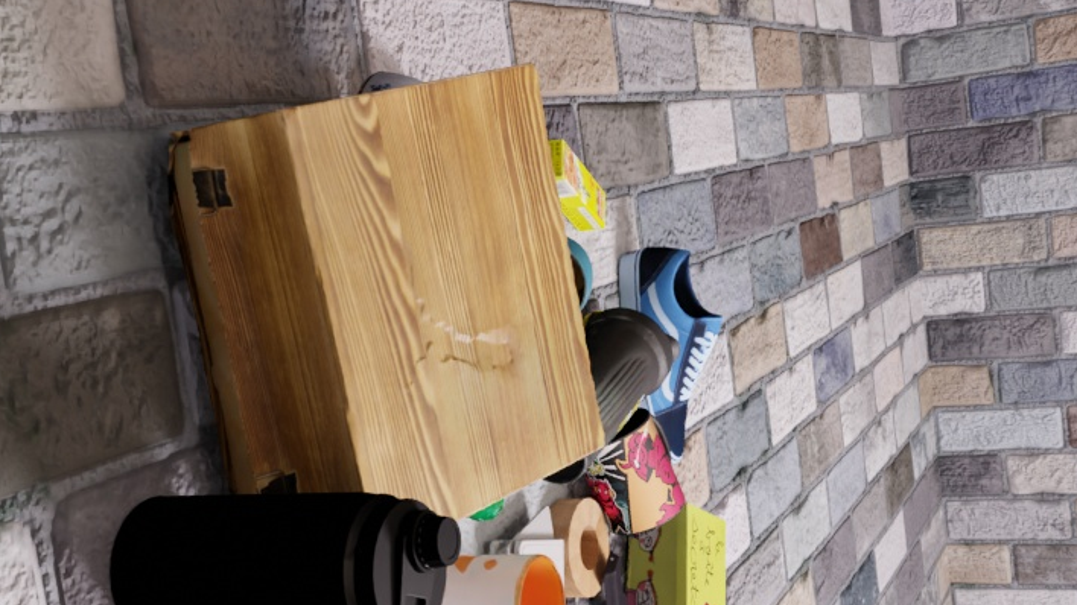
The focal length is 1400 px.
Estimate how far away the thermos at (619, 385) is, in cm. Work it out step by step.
Edge pixels: (608, 309), (567, 482)
Actual size across the line of sight ≈ 16.9 cm
Size in pixels = √((608 - 567)² + (482 - 309)²) = 178 px
Distance from the camera = focal length · actual size / size in pixels = 1400 · 16.9 / 178 = 132.9 cm
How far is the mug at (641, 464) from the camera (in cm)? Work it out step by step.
Edge pixels: (612, 440), (667, 522)
Actual size across the line of sight ≈ 9.8 cm
Size in pixels = √((667 - 612)² + (522 - 440)²) = 99 px
Distance from the camera = focal length · actual size / size in pixels = 1400 · 9.8 / 99 = 138.6 cm
